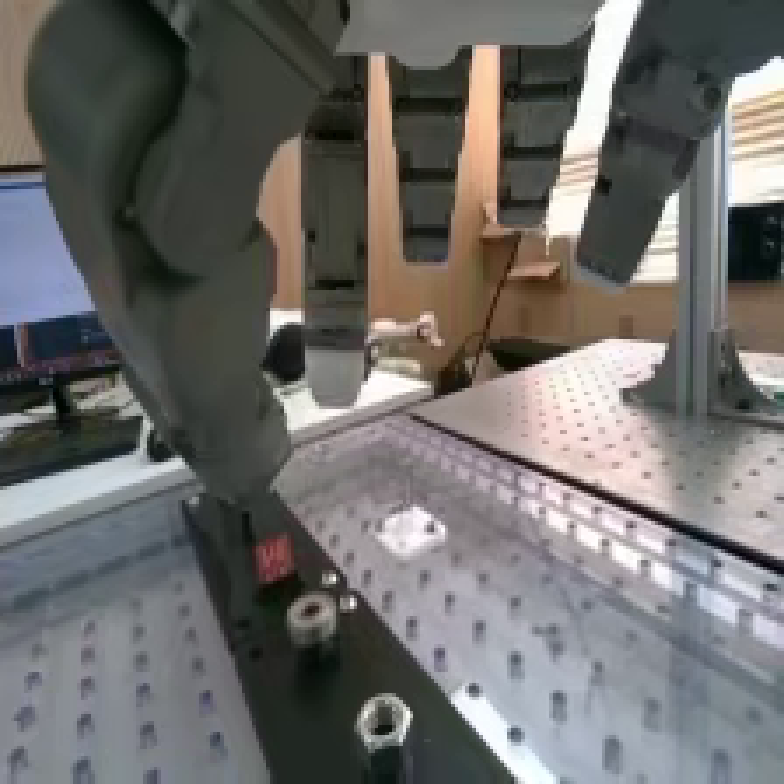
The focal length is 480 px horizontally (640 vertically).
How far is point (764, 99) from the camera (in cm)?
204.9
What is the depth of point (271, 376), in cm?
110.3
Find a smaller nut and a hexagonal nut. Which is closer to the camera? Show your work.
Smaller nut: pixel (313, 621), depth ≈ 22.0 cm
Hexagonal nut: pixel (383, 729), depth ≈ 17.3 cm
Comparison: 17.3 < 22.0
Closer: hexagonal nut
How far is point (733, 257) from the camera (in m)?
2.19
